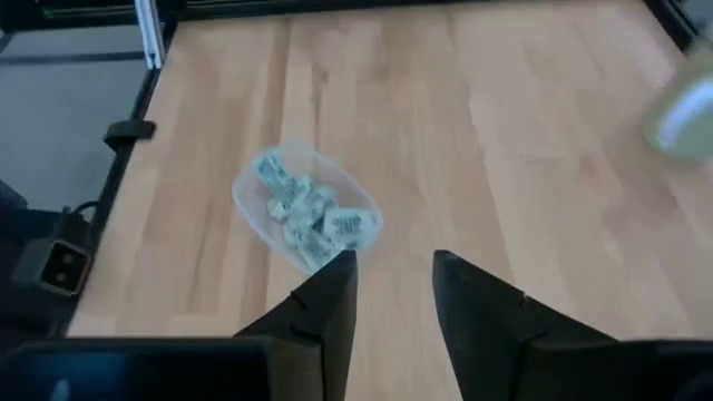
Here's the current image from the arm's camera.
camera depth of point (x=555, y=176): 15.4 inches.
estimated depth of point (x=452, y=124): 17.1 inches.
d_depth(point (x=654, y=148), point (x=377, y=349)): 3.6 inches.
point (x=461, y=311) depth estimate: 3.3 inches.
point (x=589, y=312) depth estimate: 12.5 inches.
range to point (x=2, y=68): 23.8 inches.
3D dist point (x=589, y=312) to point (x=452, y=124): 9.6 inches.
